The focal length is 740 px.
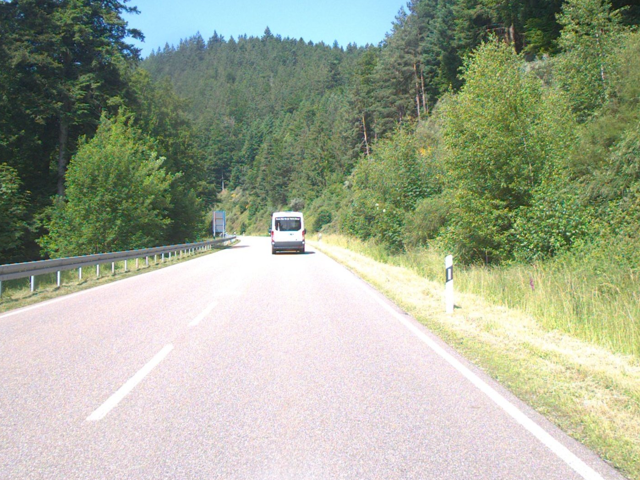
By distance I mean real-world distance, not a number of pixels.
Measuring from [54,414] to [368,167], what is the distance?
33.1m

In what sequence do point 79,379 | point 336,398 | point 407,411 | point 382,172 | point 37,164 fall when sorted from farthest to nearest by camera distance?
point 37,164, point 382,172, point 79,379, point 336,398, point 407,411

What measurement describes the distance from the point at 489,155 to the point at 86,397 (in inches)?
591

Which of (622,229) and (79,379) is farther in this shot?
(622,229)

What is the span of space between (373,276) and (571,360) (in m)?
14.3

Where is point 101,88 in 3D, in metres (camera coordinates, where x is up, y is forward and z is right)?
(9.68, 49.07, -14.62)

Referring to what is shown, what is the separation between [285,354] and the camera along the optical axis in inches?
359

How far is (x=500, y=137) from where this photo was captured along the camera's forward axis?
19599mm

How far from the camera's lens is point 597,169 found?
58.9ft

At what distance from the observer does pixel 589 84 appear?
2136 centimetres

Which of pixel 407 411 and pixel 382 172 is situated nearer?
pixel 407 411

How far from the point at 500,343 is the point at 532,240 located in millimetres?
8738

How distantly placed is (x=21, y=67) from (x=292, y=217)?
1993cm

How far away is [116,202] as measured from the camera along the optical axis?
132 ft

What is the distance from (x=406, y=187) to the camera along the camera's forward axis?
3539cm

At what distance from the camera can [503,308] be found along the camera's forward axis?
1404 cm

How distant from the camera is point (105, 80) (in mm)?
52101

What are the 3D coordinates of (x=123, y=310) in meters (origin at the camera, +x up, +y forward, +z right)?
(-1.28, 14.11, -3.77)

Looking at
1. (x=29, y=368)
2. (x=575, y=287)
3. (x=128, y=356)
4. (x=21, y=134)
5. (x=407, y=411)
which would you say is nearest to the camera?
(x=407, y=411)

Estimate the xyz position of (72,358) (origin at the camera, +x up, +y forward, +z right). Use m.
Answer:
(-1.34, 8.76, -2.94)

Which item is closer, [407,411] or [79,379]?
[407,411]

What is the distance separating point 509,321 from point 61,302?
366 inches

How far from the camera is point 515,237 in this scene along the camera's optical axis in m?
19.3
